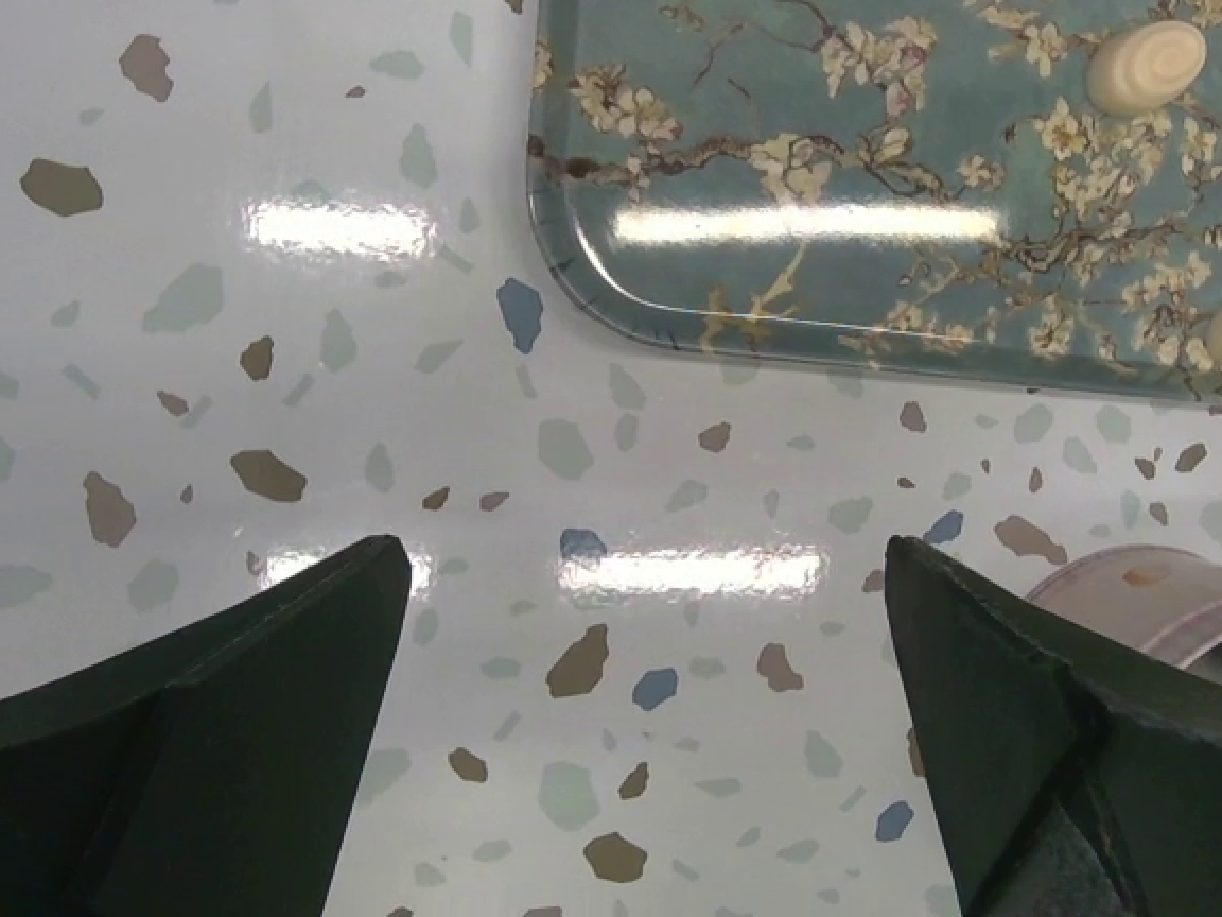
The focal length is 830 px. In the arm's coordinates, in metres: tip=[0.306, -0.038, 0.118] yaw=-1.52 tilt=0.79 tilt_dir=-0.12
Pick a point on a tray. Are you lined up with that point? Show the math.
Tray: at (817, 141)
Where the gripper would land if lowered vertically: (595, 473)
Gap right in the picture ~ 0.067 m
Gap up in the picture ~ 0.101 m
Picture right, in the arm's axes = (cos(yaw), sin(yaw)) = (cos(-1.52), sin(-1.52)) = (0.051, -0.999)
Picture up, in the arm's axes = (-sin(yaw), cos(yaw)) = (0.999, 0.051)
Move = gap right * picture right + gap up * picture up = 0.067 * (0.051, -0.999) + 0.101 * (0.999, 0.051) = (0.104, -0.062) m
New position = tip + move = (0.306, -0.038) + (0.104, -0.062) = (0.410, -0.100) m
Distance to move = sqrt(0.104**2 + (-0.062)**2) = 0.121 m
Lined up (within 0.02 m)? 0.121 >= 0.02, so no
